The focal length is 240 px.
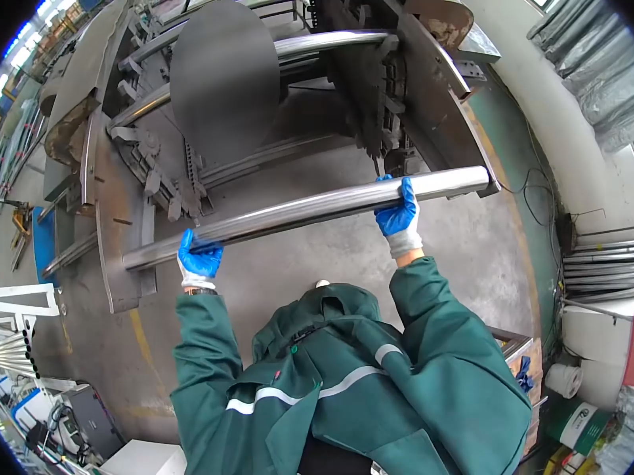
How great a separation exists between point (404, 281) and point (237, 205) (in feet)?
4.16

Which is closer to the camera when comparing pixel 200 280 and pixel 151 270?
pixel 200 280

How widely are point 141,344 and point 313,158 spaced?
1.73 meters

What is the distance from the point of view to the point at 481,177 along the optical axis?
1.477 ft

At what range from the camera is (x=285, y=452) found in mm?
161

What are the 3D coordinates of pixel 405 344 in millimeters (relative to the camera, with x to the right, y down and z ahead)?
(162, 195, 393)

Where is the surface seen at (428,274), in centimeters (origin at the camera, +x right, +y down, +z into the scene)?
(20.6, 6.7, 41.4)

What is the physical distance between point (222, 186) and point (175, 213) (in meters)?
0.73

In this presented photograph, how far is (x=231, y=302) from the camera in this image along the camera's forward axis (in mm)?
1304

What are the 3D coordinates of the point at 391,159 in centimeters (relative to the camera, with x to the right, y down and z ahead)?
(35.0, -37.3, 108.0)

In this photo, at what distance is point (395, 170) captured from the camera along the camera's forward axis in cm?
109.1

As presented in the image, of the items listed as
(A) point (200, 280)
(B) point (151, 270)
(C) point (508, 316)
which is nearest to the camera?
(A) point (200, 280)

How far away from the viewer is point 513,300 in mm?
1332

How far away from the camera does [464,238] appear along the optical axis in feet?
4.72

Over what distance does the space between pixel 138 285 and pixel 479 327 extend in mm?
762

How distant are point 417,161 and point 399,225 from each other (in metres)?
0.75

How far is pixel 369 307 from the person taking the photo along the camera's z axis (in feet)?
1.93

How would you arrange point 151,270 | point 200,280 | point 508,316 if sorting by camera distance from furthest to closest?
point 508,316, point 151,270, point 200,280

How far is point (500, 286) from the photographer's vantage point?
1.35 m

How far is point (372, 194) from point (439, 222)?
4.006 feet

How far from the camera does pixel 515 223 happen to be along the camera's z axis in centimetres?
140.2

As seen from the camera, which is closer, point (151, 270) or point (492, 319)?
point (151, 270)
